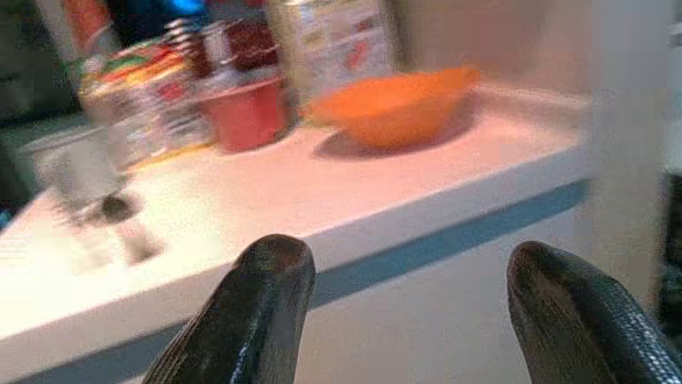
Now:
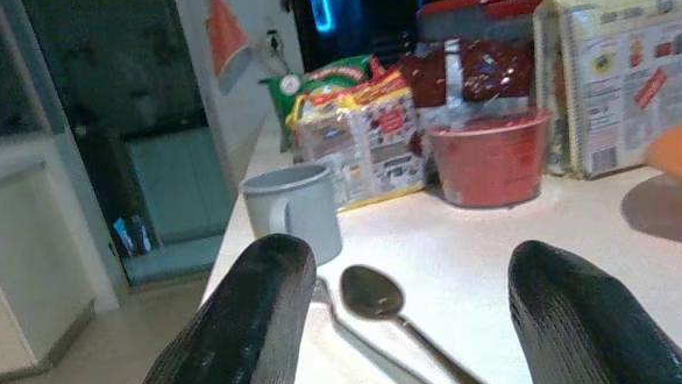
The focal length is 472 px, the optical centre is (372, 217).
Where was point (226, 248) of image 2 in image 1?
[36, 201]
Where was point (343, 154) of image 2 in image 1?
[132, 120]
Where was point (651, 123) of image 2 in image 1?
[361, 81]
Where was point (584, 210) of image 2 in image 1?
[299, 147]
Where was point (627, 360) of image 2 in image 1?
on the gripper
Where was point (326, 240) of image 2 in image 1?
[100, 183]
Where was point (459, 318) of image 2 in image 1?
[158, 218]
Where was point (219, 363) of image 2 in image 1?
on the gripper
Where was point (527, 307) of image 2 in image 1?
on the gripper
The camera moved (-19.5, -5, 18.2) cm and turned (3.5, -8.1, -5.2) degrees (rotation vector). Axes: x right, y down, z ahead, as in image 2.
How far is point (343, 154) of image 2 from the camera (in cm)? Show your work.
In image 1: (132, 120)
Lens distortion: small
Corrected for the turn = (132, 120) rotated by (-3.5, 8.1, 5.2) degrees = (221, 137)
Shift in x = 221 − 343 = -122 px
Pixels from centre = 221 − 372 = -151 px
Depth = (focal length × move right − pixels from centre × move ahead) / shift = (472 × (-19.5) − (-151) × 18.2) / (-122) = (-9204 − (-2748.2)) / (-122) = -6455.8 / (-122) = 52.9 cm
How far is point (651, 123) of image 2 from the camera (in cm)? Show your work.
In image 1: (361, 81)
Lens distortion: small
Corrected for the turn = (361, 81) rotated by (-3.5, 8.1, 5.2) degrees = (439, 113)
Shift in x = 439 − 651 = -212 px
Pixels from centre = 439 − 372 = 67 px
Depth = (focal length × move right − pixels from centre × move ahead) / shift = (472 × (-19.5) − 67 × 18.2) / (-212) = (-9204 − 1219.4) / (-212) = -10423.4 / (-212) = 49.2 cm
